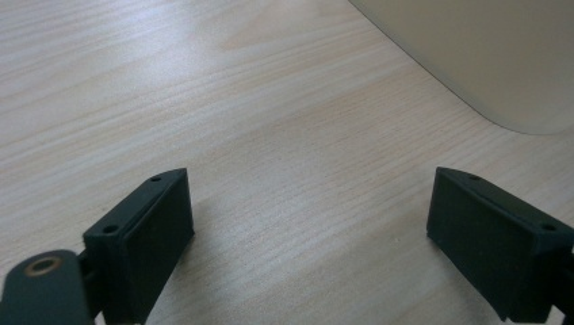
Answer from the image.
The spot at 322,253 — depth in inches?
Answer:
Close to 3.9 inches.
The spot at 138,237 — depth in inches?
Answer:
Close to 2.4 inches.
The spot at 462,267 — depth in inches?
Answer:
Close to 3.1 inches.
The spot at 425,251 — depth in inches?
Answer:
Close to 3.9 inches.
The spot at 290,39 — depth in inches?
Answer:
Close to 5.9 inches.
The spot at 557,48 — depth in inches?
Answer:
Close to 3.9 inches.
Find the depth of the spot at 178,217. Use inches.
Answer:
Around 3.1 inches.
